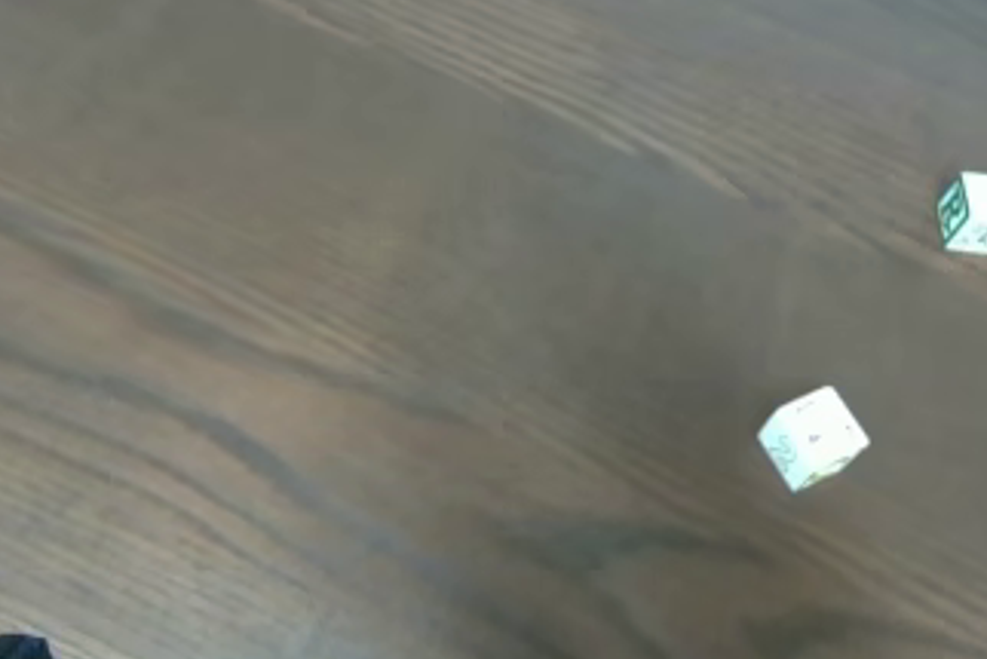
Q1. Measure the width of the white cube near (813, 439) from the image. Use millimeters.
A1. 40

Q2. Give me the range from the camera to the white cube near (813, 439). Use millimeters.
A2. 425

